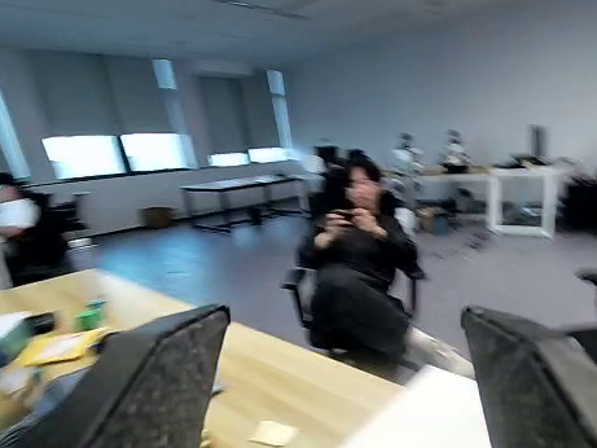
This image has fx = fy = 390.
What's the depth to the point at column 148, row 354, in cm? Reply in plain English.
The point at column 148, row 354 sits about 6.7 centimetres away.

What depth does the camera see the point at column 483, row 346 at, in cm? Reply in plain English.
The point at column 483, row 346 sits about 8.0 centimetres away.

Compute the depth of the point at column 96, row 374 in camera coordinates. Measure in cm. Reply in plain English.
The point at column 96, row 374 sits about 6.5 centimetres away.

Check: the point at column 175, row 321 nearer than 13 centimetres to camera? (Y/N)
Y.

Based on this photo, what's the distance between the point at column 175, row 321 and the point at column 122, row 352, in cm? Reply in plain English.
About 1.3 centimetres.

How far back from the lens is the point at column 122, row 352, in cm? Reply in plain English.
Somewhere near 6.8 centimetres.

